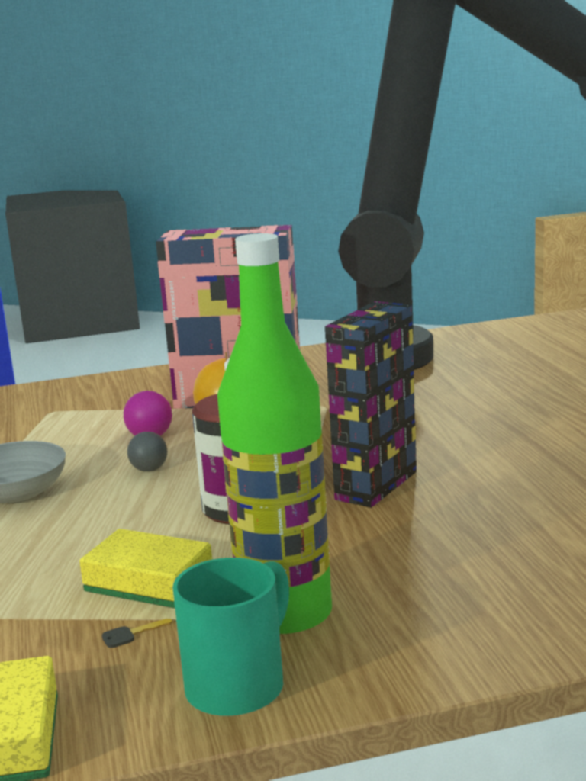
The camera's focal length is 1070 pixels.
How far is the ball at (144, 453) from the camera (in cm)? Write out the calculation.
Actual span ~ 4.2 cm
Endpoints: (133, 465), (161, 437)
Span in the image = sqrt((161 - 133)**2 + (465 - 437)**2) = 40 px
Depth = focal length * actual span / span in the image = 1070 * 4.2 / 40 = 112.3 cm
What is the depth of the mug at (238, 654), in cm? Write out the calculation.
Actual span ~ 10.8 cm
Endpoints: (227, 558), (245, 713)
Span in the image = sqrt((245 - 227)**2 + (713 - 558)**2) = 156 px
Depth = focal length * actual span / span in the image = 1070 * 10.8 / 156 = 74.1 cm
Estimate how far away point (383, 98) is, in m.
1.318
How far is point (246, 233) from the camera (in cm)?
127.0
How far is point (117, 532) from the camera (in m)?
0.939
